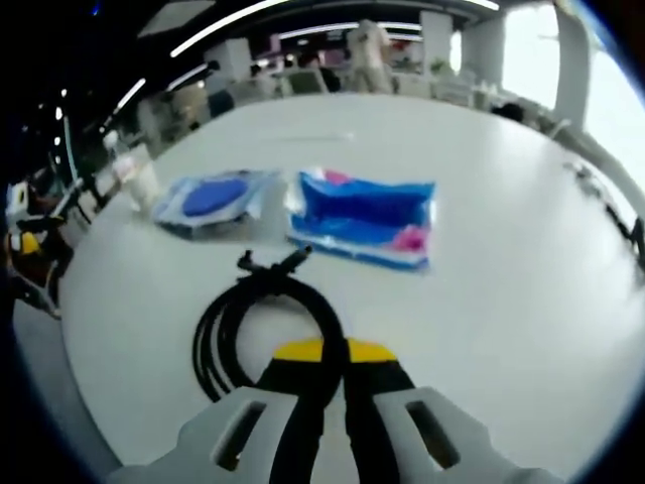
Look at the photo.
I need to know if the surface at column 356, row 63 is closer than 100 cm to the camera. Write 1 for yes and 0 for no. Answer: 0
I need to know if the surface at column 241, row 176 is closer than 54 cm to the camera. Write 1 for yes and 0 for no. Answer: 1
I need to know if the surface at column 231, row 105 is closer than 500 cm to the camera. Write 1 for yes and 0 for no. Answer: 1
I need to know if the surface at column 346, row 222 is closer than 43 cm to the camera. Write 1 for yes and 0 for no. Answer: 1
